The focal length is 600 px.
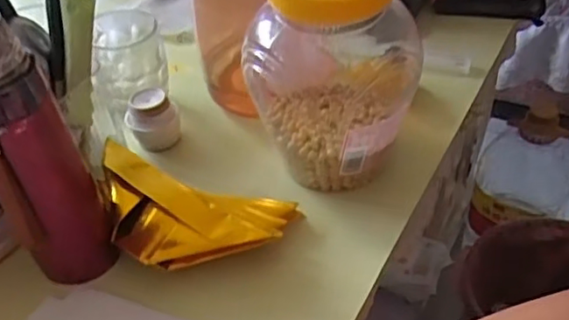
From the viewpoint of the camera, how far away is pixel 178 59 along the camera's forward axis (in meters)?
0.747

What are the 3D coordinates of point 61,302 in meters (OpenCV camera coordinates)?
(-0.178, 0.116, 0.479)

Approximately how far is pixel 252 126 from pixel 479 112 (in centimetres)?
27.7

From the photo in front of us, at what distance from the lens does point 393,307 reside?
85.2 cm

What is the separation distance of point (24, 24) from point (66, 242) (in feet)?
0.708

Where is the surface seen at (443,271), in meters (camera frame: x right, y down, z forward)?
(0.241, 0.169, 0.872)

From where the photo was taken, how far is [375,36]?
534 millimetres

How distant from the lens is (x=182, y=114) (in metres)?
0.655

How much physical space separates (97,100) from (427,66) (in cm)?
35.7

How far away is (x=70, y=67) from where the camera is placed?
1.800ft

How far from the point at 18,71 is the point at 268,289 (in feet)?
0.763

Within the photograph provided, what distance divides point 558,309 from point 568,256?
519 millimetres

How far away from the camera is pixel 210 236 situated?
0.478 metres

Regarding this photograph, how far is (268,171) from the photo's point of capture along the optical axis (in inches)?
22.85

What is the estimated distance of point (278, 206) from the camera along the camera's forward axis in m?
0.520

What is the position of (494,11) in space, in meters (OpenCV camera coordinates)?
(0.268, -0.184, 0.775)

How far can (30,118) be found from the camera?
0.418m

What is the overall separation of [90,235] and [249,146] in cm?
18.9
